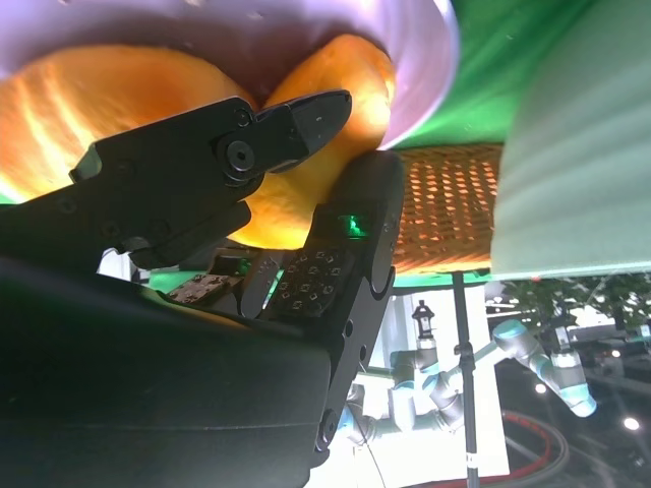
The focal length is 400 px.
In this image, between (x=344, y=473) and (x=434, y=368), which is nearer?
(x=434, y=368)

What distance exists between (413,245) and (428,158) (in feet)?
0.239

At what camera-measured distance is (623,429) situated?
13.779 ft

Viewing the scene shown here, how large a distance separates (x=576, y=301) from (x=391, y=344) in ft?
9.454

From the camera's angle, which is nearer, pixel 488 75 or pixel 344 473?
pixel 488 75

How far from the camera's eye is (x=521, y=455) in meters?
4.093

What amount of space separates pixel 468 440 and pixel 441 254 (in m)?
0.786

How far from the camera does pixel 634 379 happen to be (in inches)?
173.76

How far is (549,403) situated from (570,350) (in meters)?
4.513

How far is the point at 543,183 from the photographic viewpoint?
0.374ft

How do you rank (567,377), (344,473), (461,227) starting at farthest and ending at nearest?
1. (344,473)
2. (567,377)
3. (461,227)

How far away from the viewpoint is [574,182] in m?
0.102

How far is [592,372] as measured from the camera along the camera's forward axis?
4.614 meters

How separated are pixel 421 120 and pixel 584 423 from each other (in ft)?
18.313

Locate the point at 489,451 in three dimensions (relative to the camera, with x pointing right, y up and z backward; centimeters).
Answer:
(71.6, -93.9, -175.7)

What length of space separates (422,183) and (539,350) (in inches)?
52.11

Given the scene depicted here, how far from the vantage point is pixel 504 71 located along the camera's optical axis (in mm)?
170

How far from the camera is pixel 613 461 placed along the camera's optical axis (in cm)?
370.7

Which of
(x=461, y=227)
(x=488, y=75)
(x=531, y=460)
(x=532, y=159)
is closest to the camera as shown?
(x=532, y=159)

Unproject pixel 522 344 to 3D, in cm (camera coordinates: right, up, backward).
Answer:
(69.2, -36.5, -141.6)

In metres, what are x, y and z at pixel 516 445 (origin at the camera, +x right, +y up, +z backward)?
(2.043, -2.233, -4.300)

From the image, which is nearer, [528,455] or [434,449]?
[434,449]

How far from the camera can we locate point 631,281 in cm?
350.9
